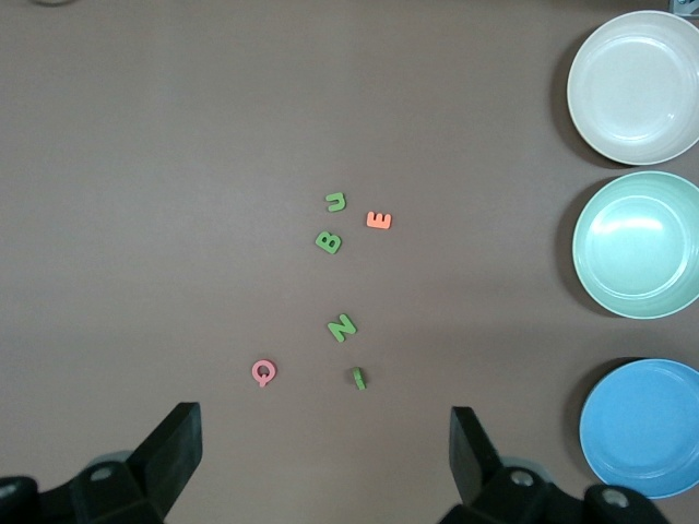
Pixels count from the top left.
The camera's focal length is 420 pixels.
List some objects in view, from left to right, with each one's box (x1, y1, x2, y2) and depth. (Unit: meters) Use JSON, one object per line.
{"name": "white plate", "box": [568, 11, 699, 165], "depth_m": 0.570}
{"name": "mint green plate", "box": [572, 171, 699, 319], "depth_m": 0.580}
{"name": "blue plate", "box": [580, 359, 699, 498], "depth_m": 0.594}

